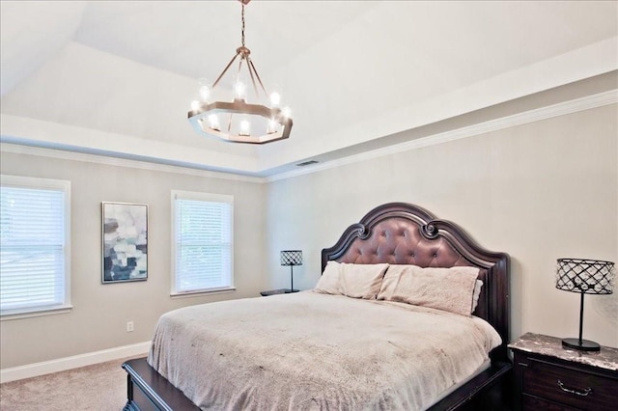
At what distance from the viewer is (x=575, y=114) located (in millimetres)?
2828

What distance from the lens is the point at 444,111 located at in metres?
3.25

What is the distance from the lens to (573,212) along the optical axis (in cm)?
279

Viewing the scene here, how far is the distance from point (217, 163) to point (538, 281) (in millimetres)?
4001

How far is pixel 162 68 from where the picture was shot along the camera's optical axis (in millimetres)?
3771

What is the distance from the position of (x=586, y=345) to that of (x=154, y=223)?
15.2 feet

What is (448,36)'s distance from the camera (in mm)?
2766

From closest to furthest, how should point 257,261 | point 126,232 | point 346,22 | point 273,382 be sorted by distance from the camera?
point 273,382 → point 346,22 → point 126,232 → point 257,261

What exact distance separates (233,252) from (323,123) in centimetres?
249

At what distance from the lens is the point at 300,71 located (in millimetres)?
3756

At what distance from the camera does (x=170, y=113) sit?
432 centimetres

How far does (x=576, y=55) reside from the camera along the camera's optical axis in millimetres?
2510

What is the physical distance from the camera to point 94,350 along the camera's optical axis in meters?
4.27

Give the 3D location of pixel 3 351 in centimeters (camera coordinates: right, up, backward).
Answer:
(-311, -149, -373)

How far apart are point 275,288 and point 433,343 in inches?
147

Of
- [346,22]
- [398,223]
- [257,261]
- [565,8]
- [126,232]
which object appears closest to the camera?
[565,8]

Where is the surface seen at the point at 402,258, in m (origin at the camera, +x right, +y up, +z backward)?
(0.96, -0.54, -3.76)

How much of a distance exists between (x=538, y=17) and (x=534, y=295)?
6.76ft

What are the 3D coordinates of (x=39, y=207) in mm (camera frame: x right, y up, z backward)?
(-2966, -27, -4023)

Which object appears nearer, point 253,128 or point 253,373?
point 253,373

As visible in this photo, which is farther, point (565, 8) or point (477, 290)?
point (477, 290)

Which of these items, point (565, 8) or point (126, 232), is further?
point (126, 232)

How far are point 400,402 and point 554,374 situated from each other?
1.31 meters
